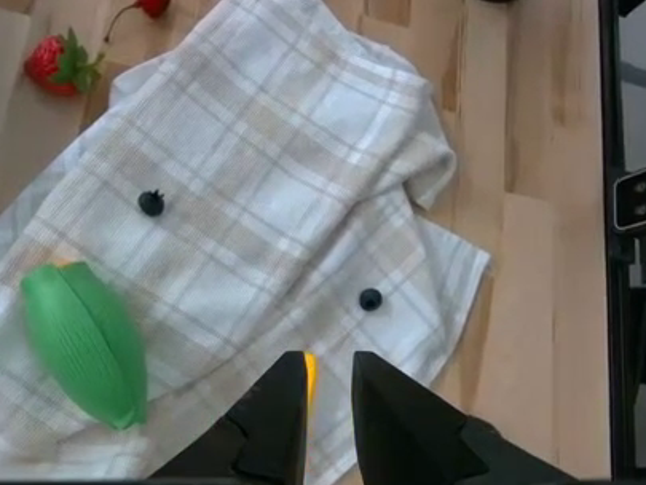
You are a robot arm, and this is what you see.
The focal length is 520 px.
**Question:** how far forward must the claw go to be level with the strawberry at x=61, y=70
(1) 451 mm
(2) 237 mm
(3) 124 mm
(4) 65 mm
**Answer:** 2

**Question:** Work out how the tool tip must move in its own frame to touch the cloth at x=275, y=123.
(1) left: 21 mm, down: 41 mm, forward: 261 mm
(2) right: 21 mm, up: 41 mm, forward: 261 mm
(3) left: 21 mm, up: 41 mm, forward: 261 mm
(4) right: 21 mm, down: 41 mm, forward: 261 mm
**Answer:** 3

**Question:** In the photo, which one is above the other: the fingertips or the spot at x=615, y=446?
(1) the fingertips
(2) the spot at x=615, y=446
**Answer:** 1

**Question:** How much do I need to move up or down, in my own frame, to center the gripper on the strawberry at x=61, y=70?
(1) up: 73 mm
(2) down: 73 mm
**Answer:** 1

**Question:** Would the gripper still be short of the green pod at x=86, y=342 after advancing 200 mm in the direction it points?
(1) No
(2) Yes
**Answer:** 1

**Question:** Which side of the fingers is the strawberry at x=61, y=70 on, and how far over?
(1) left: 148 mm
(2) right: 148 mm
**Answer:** 1

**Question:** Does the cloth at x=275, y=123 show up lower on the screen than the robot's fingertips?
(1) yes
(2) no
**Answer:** 2

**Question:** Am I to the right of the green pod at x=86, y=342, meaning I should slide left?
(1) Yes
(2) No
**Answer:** 1

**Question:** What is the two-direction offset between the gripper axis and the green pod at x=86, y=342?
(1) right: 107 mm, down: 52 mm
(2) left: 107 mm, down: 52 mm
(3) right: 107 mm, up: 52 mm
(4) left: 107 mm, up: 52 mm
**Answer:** 2

